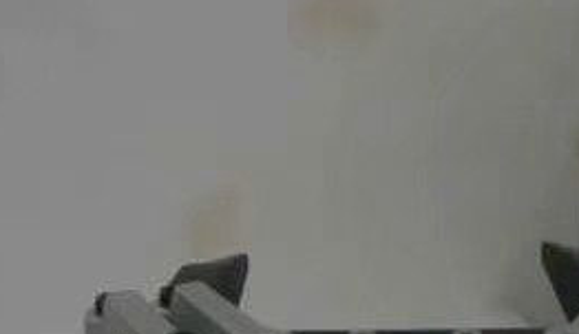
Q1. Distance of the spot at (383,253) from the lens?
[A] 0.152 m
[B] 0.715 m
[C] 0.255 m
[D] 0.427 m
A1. B

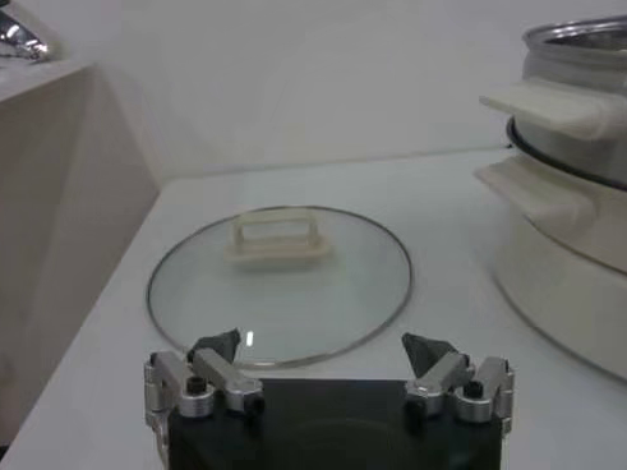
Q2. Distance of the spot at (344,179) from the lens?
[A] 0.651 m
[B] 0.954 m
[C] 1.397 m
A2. A

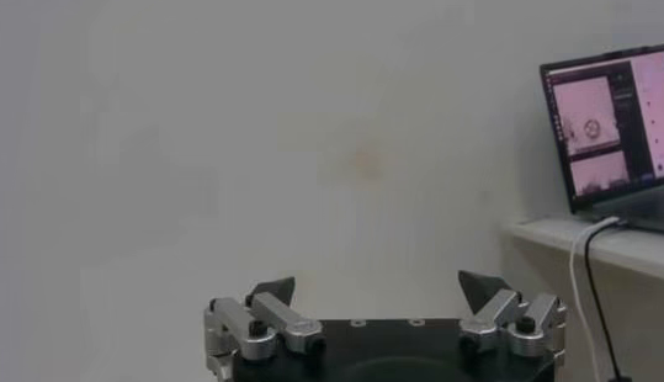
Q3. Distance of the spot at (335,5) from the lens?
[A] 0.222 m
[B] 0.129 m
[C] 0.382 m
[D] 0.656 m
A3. D

